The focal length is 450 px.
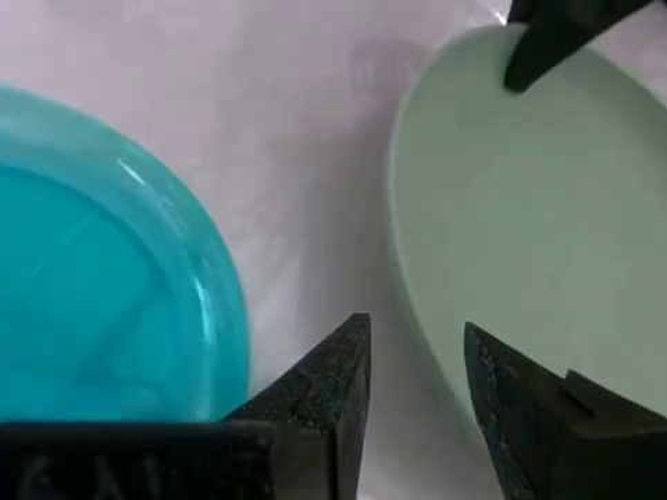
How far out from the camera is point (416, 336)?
15.1cm

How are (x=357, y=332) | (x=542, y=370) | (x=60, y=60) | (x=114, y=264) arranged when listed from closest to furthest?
(x=542, y=370), (x=357, y=332), (x=114, y=264), (x=60, y=60)

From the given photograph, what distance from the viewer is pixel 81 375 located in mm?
125

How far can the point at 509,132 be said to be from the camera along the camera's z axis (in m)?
0.204

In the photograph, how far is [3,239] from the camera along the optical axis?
133mm

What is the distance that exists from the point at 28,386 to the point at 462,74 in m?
0.184

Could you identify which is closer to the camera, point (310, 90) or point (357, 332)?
point (357, 332)

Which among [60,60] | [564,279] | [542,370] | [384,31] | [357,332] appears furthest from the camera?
[384,31]

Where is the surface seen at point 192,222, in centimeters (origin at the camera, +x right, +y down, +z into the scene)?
(-4.5, -0.9, 14.9)

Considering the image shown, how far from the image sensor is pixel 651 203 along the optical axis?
21.7cm

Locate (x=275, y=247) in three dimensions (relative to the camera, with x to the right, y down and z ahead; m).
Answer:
(-0.020, -0.001, 0.161)

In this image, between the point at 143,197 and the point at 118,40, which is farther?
the point at 118,40

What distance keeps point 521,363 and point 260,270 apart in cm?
9.9

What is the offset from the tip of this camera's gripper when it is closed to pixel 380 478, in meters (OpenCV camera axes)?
(-0.005, 0.052, 0.032)

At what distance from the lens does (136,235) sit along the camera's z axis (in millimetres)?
143

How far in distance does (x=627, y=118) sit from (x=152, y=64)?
0.223 meters

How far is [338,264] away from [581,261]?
0.117m

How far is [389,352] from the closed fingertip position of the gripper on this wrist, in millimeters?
53

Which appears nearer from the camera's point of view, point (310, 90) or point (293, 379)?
point (293, 379)

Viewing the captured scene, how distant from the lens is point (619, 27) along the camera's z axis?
12.70 inches

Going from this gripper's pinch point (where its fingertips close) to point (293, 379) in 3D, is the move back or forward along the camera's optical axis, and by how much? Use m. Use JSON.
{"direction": "back", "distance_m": 0.035}

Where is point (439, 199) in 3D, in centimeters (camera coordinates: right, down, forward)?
(4.3, -2.1, 18.1)

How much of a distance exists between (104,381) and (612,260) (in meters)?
0.211

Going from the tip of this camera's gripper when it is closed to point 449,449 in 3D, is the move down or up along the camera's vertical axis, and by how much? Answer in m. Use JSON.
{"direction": "down", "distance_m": 0.049}

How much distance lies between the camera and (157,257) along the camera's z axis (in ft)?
0.463

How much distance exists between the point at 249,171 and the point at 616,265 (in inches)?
6.77

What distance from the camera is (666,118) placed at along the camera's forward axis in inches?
8.51
